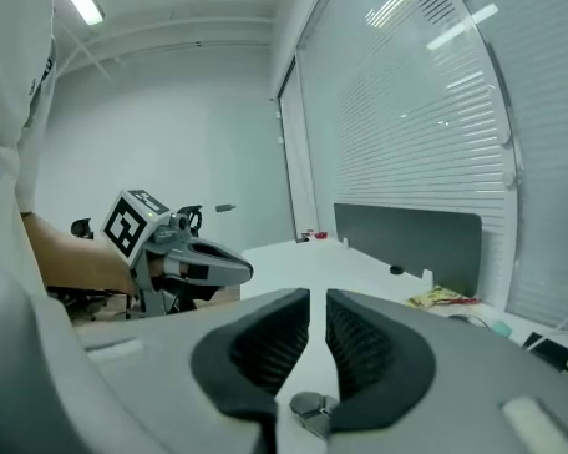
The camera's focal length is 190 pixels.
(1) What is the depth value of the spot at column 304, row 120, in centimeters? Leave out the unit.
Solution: 136.2
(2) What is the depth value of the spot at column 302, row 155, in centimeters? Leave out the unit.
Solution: 173.3
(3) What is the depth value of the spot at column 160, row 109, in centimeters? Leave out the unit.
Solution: 193.4
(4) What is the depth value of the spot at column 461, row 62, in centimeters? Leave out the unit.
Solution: 23.5
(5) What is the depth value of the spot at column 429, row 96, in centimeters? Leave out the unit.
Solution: 37.3
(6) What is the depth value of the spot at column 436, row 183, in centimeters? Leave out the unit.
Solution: 44.1
